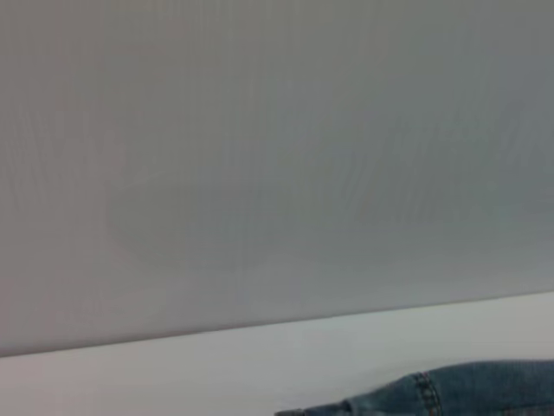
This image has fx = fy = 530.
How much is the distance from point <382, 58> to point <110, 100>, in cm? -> approx. 12.2 centimetres
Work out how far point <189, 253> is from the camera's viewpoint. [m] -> approx. 0.302 metres
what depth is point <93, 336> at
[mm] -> approx. 333 millimetres
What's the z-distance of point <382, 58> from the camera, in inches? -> approx. 9.5 inches
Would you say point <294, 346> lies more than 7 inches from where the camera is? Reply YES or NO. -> YES
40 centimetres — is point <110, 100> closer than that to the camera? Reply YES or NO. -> YES
